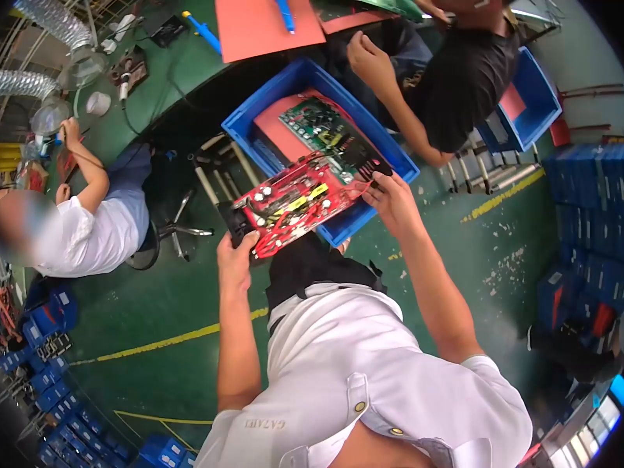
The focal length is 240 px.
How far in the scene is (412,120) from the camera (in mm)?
428

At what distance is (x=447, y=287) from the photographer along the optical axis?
355 millimetres

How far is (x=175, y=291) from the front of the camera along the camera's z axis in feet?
5.087

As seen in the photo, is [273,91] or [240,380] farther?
[273,91]

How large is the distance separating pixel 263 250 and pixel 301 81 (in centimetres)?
68.2

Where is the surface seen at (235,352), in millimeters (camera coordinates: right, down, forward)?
(-132, 207, 368)

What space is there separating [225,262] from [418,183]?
127.1cm

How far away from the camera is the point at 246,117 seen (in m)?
0.716

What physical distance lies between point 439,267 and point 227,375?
0.417 meters

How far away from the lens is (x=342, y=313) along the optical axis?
398 millimetres

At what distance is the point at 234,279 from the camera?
0.387 m

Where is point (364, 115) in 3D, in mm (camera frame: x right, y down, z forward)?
(167, -367, 670)

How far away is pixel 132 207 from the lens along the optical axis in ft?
2.558

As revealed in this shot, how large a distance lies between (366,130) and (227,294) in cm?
65.7

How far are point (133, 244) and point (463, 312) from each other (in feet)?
3.592

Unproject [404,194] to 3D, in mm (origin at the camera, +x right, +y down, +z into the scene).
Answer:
(154, -66, 374)

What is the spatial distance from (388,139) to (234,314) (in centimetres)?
63.9

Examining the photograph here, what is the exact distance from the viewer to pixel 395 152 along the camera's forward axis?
69.6 cm

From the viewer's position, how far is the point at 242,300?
39.8 centimetres
